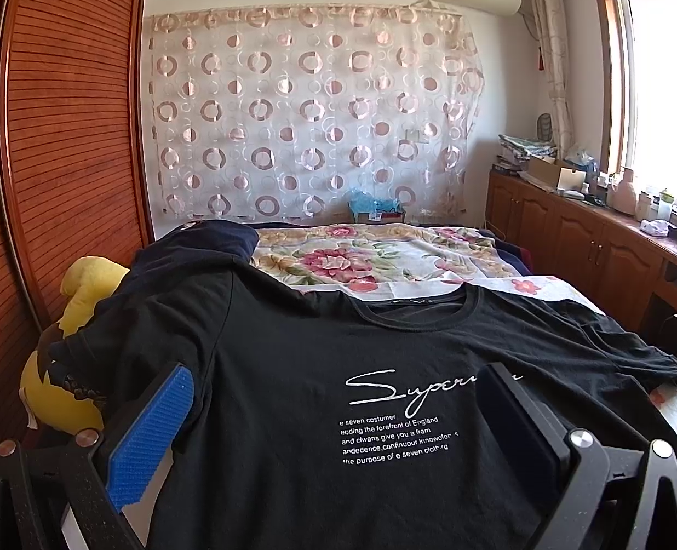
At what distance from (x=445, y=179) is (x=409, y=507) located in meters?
2.14

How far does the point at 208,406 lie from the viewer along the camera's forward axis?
25.7 cm

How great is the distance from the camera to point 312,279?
42.59 inches

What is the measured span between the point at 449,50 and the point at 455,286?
1962 mm

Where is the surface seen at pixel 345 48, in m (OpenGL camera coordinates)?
(0.046, 1.351, -1.697)

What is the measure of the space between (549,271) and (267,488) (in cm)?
181.1

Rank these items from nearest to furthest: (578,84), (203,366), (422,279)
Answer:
(203,366) → (422,279) → (578,84)

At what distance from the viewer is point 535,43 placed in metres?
1.68

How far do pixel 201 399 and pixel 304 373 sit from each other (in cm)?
11.1

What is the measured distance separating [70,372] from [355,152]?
6.477ft

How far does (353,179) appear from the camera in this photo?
2060 millimetres

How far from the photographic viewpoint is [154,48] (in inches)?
60.13

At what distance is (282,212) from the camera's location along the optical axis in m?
2.10

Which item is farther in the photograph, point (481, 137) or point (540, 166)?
point (481, 137)

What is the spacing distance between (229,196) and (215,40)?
1.01 meters

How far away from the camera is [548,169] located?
5.087ft

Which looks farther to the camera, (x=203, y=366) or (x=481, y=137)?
(x=481, y=137)

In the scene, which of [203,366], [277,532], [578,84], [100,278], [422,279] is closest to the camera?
[277,532]

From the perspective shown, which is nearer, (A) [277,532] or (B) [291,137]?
(A) [277,532]

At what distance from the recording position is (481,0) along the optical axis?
1479 mm

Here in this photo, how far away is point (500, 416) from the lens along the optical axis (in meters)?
0.09

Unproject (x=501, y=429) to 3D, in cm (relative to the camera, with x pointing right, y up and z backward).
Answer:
(5.0, -4.7, -8.6)

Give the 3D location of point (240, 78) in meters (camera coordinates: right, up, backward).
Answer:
(-0.580, 1.166, -1.708)
